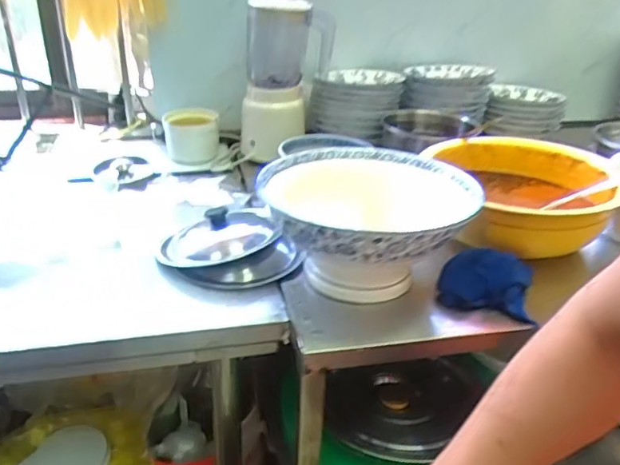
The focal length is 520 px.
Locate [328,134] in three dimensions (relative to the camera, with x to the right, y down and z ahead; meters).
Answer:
(0.036, -0.196, 1.051)

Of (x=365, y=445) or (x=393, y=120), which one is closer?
(x=365, y=445)

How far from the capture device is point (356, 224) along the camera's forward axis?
0.843 m

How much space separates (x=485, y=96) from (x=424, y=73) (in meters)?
0.155

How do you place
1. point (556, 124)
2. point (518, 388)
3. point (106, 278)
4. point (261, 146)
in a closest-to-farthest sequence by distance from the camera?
point (518, 388) → point (106, 278) → point (261, 146) → point (556, 124)

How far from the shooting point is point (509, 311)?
68.8 centimetres

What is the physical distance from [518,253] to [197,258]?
46.9cm

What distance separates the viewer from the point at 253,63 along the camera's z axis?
3.658ft

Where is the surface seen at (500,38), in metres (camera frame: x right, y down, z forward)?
(0.424, -0.434, 1.204)

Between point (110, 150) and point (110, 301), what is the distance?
0.430m

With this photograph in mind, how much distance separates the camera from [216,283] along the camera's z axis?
0.728 meters

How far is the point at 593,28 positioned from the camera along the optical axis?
4.218ft

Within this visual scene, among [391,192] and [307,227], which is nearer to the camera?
[307,227]

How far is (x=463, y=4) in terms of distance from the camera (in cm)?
113.6

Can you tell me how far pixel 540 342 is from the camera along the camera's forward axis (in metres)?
0.436

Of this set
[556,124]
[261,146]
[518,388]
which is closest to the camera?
[518,388]

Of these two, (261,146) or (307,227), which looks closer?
(307,227)

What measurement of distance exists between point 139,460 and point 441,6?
3.681ft

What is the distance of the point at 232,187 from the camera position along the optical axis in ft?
3.211

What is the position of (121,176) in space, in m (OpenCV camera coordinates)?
(-0.373, -0.111, 1.004)

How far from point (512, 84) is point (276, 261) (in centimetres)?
82.0

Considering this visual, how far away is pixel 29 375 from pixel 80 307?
0.490 ft

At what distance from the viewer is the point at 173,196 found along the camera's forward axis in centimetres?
96.0
